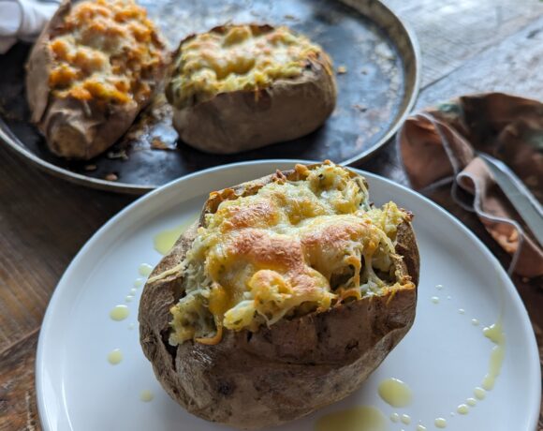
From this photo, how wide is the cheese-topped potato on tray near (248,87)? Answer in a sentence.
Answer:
The cheese-topped potato on tray near (248,87) has a width of 0.076 m.
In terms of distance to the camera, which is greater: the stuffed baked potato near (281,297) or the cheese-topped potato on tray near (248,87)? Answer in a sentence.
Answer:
Of the pair the stuffed baked potato near (281,297) and the cheese-topped potato on tray near (248,87), the one farther out is the cheese-topped potato on tray.
